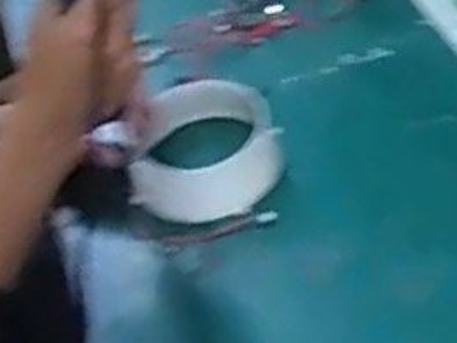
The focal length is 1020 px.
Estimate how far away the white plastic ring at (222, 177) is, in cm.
88.8
